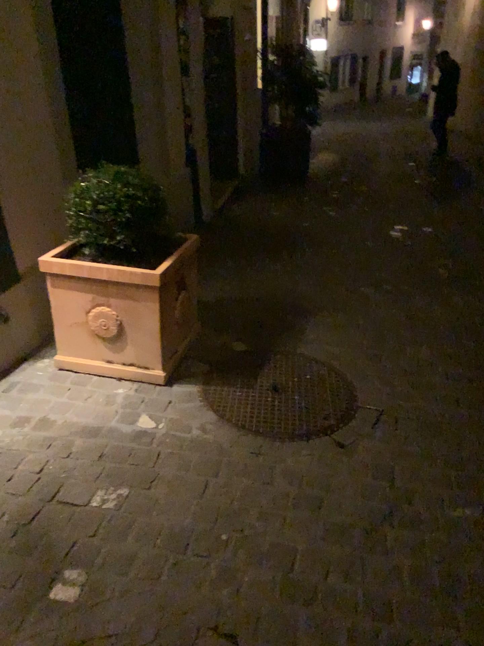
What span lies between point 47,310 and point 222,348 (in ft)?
2.93

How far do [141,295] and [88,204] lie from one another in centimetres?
44

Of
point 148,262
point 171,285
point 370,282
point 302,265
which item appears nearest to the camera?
point 148,262

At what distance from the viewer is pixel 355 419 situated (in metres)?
2.26

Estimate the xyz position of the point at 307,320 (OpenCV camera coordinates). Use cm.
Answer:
(39, 3, 309)

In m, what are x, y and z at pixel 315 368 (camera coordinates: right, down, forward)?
(0.36, 0.26, 2.62)

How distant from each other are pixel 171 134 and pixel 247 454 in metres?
2.95

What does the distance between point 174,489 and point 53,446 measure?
538 mm

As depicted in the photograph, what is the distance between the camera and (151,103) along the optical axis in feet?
13.2

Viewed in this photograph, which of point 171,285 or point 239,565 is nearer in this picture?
point 239,565

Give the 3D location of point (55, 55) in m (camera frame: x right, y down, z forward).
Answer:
(-0.94, -1.32, 2.70)

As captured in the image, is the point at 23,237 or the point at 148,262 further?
the point at 23,237

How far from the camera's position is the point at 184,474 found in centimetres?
192

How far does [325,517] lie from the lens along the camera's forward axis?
5.72ft

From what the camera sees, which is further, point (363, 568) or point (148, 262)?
point (148, 262)

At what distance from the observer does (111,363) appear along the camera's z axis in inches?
96.7

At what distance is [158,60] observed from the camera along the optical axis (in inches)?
155

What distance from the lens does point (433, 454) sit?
204 centimetres

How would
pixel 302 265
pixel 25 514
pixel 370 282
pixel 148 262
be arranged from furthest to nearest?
pixel 302 265, pixel 370 282, pixel 148 262, pixel 25 514

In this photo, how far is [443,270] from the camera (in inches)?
152

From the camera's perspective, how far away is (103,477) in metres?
1.89

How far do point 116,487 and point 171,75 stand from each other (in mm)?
3243

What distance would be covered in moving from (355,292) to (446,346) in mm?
797
